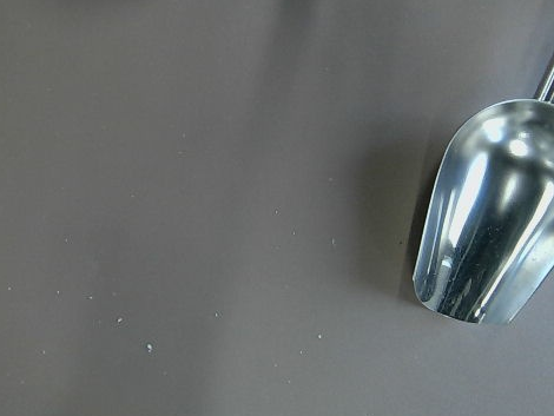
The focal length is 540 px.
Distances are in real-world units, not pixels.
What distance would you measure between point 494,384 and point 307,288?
0.455 ft

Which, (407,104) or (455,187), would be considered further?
(407,104)

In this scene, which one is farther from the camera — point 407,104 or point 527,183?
point 407,104

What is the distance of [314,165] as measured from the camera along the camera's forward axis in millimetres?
376

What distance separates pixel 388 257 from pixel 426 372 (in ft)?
0.260

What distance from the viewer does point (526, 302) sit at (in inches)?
14.88

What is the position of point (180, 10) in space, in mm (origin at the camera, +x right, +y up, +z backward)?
(-68, 140, -376)

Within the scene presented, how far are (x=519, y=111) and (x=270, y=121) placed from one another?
0.158m

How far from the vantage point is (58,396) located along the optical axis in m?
0.360

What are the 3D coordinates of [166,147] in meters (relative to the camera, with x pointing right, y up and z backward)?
(-0.076, 0.041, -0.371)

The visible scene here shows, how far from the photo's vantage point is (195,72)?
0.375 meters

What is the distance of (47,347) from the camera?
361mm

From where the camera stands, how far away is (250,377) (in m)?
0.367

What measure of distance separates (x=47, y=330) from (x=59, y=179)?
0.101m

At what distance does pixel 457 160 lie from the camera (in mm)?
347

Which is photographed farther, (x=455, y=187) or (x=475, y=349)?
(x=475, y=349)

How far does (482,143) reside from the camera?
352 millimetres

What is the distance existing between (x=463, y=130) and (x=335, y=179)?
88mm

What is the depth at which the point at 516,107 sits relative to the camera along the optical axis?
13.38 inches

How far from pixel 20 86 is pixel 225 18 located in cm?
15.1

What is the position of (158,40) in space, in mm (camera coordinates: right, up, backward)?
(-83, 118, -374)
